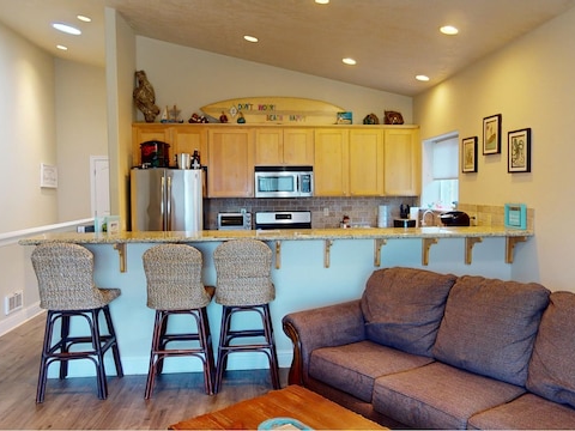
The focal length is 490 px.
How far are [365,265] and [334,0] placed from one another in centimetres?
208

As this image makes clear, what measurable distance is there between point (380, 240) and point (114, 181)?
10.4 ft

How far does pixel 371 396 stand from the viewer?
8.31 feet

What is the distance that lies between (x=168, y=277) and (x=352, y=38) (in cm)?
282

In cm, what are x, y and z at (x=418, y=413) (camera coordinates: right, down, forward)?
(61, 92, 225)

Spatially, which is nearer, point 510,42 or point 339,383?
point 339,383

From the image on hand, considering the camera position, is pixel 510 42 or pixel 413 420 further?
pixel 510 42

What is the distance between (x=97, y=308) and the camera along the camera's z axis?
11.3ft

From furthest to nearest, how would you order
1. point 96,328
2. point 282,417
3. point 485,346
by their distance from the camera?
1. point 96,328
2. point 485,346
3. point 282,417

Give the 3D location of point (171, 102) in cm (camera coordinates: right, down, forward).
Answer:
(-151, -149, 654)

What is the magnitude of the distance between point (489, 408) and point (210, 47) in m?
5.47

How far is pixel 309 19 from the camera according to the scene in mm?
4351

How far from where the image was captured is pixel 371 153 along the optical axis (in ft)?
21.4

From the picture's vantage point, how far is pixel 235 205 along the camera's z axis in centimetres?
669

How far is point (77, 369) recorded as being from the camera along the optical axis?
3.89m

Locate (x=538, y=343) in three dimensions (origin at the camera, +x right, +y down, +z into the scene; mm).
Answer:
(1236, 628, 2363)

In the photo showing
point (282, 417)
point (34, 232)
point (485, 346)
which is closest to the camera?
point (282, 417)

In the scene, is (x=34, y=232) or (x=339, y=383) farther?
(x=34, y=232)

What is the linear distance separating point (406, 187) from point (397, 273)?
3517mm

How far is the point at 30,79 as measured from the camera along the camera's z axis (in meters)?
7.54

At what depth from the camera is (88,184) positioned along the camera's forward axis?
8609mm

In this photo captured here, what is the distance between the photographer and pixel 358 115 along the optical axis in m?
6.70

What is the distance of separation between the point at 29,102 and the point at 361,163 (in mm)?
4982
